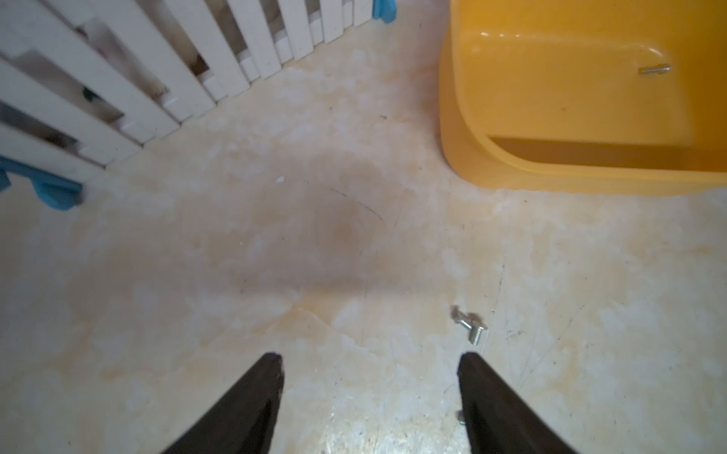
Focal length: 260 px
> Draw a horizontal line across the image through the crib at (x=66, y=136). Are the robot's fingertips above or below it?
The robot's fingertips appear below the crib at (x=66, y=136) in the image.
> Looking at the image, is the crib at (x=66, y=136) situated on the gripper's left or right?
The answer is left.
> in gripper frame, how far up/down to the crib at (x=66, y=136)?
Move the gripper 60 mm up.
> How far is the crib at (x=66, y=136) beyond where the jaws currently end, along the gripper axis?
That'd be 113 mm.
